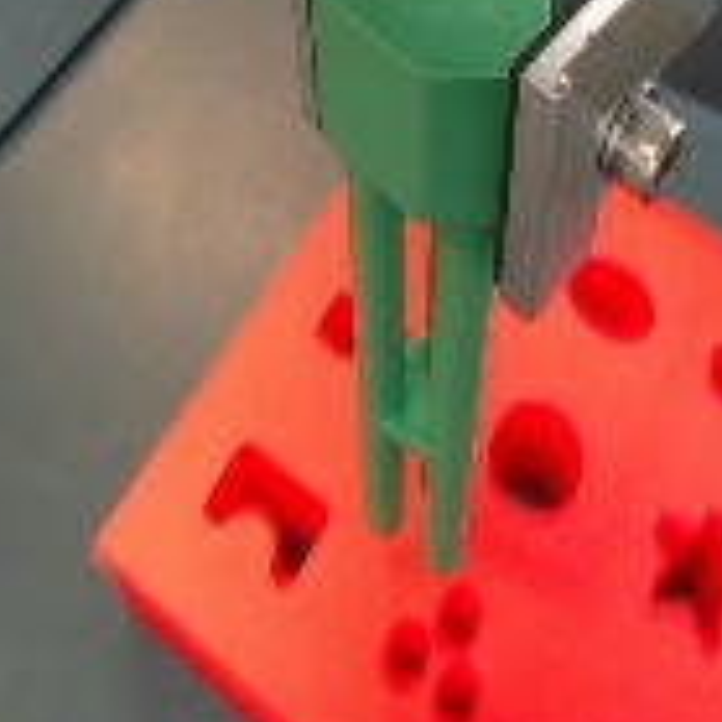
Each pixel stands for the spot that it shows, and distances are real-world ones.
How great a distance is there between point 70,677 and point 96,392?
99 mm

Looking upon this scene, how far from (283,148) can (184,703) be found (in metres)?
0.223

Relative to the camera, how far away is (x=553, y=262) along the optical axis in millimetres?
129

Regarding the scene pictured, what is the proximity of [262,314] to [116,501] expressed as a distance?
9.1 centimetres

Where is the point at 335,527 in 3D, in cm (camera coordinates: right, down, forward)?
(-0.9, 4.5, 29.6)

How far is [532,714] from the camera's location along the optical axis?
26.7 centimetres

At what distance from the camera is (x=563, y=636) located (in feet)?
0.910

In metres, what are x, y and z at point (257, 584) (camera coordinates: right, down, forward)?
(-0.036, 0.059, 0.288)

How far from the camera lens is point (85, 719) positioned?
32.0cm

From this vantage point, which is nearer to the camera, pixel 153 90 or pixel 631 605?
pixel 631 605

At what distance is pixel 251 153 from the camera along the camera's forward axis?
439mm

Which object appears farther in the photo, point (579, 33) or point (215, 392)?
point (215, 392)

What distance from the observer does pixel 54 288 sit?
1.330 feet

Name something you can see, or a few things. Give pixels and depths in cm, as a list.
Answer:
- bar (412, 64): 11.8 cm
- red block (553, 698): 26.9 cm

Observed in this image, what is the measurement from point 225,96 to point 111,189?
7.6 cm

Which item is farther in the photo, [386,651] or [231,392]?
[231,392]

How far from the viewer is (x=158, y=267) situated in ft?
1.341

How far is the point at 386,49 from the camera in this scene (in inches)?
4.76
